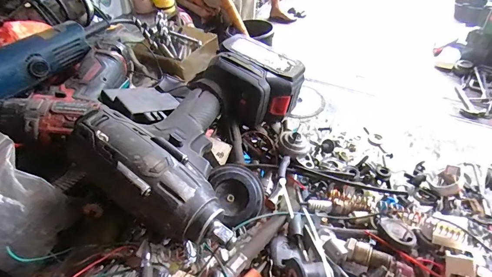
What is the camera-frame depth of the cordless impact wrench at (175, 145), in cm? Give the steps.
Edges: (238, 33), (145, 226)
Actual size across the line of sight ≈ 23.2 cm
Size in the image = √((238 - 145)² + (226 - 33)²) = 214 px
Focal length ≈ 330 px
Depth = focal length · actual size / size in the image = 330 · 23.2 / 214 = 35.8 cm
